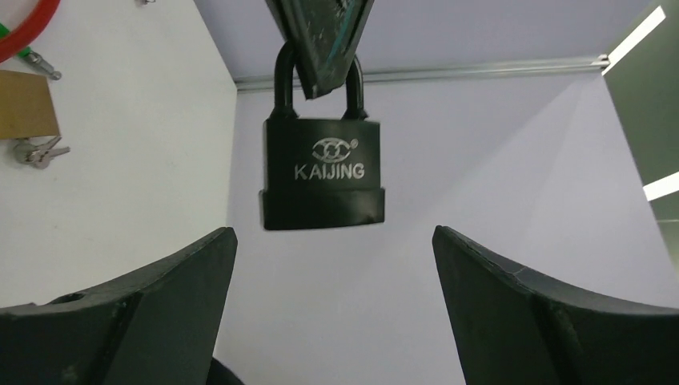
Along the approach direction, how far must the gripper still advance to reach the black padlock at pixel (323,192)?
1.1 cm

